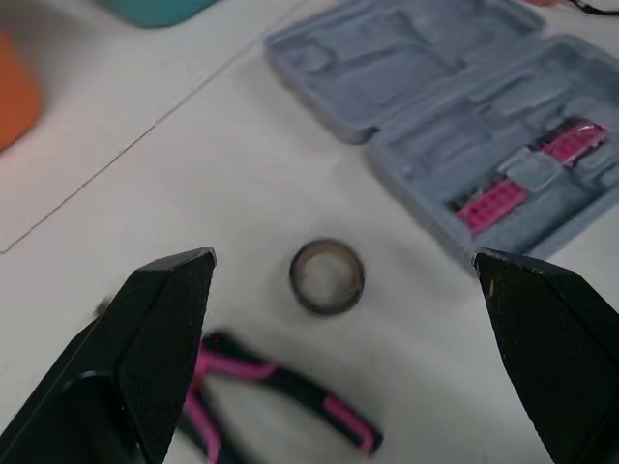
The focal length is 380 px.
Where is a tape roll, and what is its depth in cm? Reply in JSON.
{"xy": [328, 276], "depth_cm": 22.0}
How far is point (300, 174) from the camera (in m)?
0.261
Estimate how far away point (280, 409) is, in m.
0.185
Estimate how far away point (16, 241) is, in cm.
25.2
